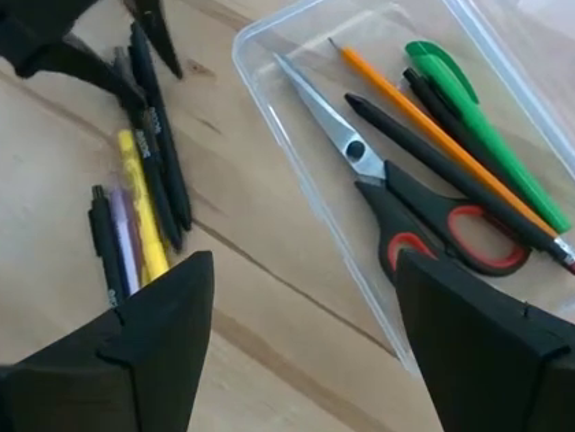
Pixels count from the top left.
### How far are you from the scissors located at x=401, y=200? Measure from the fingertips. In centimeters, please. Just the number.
15.5

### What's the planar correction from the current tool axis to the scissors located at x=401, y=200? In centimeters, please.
6.2 right, 3.2 down

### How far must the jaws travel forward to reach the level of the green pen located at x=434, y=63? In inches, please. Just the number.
7.0

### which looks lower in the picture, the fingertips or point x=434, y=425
Point x=434, y=425.

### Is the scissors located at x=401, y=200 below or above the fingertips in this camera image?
Above.

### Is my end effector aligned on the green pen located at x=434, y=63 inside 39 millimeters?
No.

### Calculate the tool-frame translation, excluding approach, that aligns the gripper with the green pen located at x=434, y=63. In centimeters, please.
8.5 right, 4.0 up

